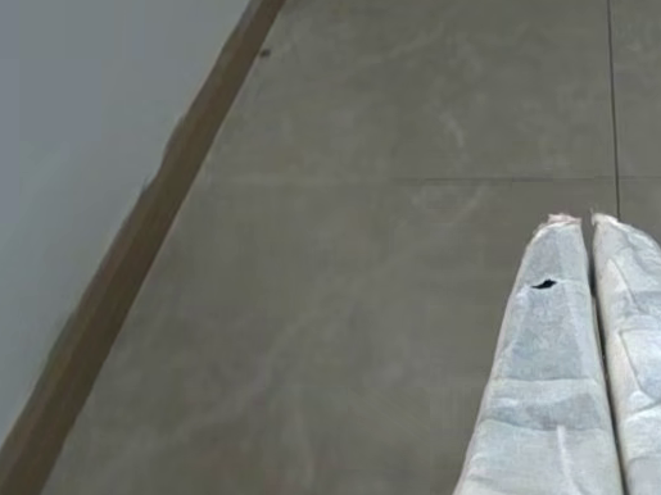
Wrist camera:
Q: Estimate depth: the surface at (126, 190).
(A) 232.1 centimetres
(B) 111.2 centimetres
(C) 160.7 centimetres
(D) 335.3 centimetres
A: B
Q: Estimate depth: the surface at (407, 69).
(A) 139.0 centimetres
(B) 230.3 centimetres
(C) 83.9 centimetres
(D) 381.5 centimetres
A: A
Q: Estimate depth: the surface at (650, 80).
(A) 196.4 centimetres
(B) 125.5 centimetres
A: B
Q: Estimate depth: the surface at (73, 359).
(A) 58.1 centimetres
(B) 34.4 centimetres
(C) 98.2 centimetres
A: C
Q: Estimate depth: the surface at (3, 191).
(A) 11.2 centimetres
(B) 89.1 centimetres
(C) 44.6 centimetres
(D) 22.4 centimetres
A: B
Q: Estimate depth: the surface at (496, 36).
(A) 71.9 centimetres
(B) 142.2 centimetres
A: B
